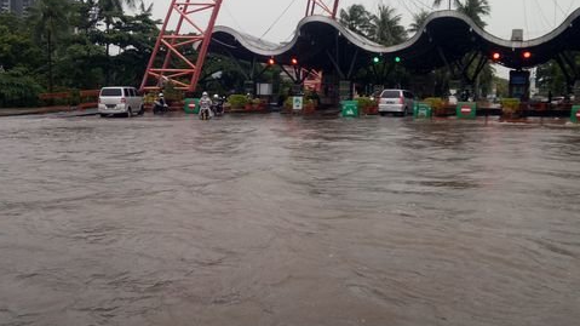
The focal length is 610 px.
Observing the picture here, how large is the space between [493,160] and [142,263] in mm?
10645

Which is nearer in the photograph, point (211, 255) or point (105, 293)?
point (105, 293)

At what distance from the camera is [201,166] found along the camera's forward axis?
13172 mm

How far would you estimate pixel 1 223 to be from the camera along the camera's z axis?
7.69 metres

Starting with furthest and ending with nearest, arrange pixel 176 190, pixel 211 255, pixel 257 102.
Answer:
pixel 257 102
pixel 176 190
pixel 211 255

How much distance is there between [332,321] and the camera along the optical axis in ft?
15.2

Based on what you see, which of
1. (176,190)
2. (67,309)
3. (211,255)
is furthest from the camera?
(176,190)

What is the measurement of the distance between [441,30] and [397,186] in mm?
31910

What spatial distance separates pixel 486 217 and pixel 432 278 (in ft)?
9.47

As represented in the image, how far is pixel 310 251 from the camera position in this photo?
6.49 metres

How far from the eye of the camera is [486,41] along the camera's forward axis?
3977 cm

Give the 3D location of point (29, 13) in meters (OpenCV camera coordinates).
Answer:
(-26.00, -14.87, 59.69)

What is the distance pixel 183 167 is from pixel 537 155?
9.01m

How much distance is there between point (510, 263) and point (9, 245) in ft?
17.4

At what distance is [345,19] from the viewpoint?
68.2 metres

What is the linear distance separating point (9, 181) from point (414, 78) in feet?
155

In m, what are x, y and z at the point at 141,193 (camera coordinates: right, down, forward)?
(-2.44, 0.49, 9.90)

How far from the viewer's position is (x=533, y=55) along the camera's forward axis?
43.5 metres

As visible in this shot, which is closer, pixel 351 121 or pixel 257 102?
pixel 351 121

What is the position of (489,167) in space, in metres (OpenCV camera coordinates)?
(4.32, 0.10, 13.24)

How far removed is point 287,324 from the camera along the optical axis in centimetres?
458

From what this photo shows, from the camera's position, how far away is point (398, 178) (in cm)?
1165
